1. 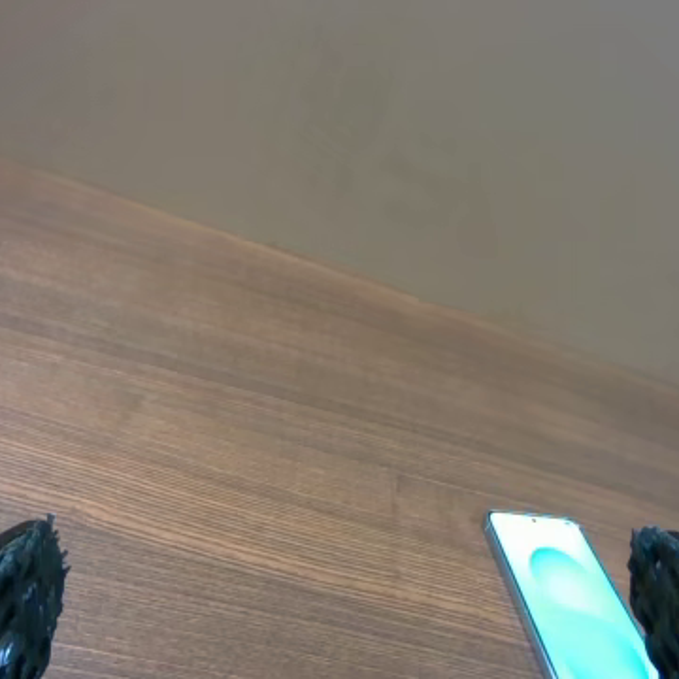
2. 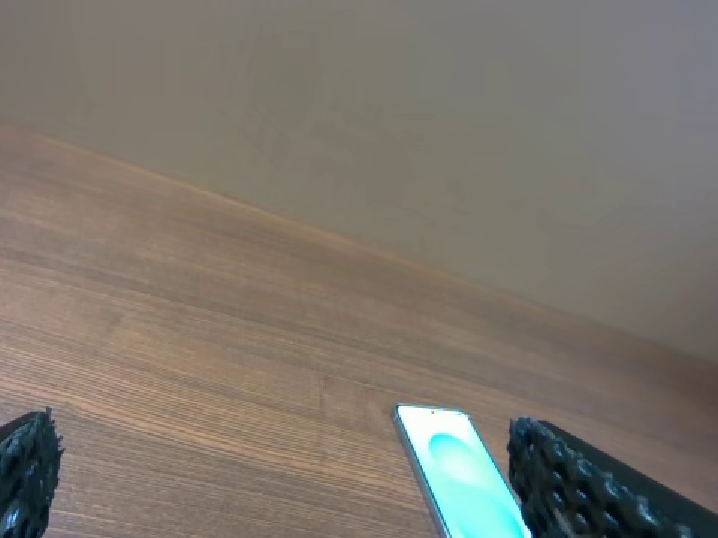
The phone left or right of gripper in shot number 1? right
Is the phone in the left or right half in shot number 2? right
